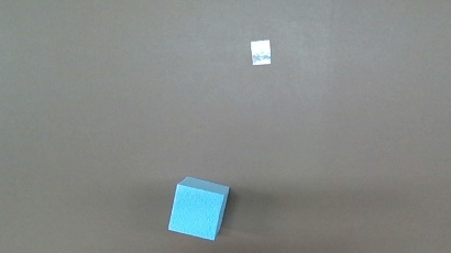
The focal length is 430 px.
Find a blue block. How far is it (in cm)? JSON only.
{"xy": [199, 199], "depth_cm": 52.9}
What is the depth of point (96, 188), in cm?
58.5
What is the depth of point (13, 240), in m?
0.597
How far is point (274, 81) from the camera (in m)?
0.562
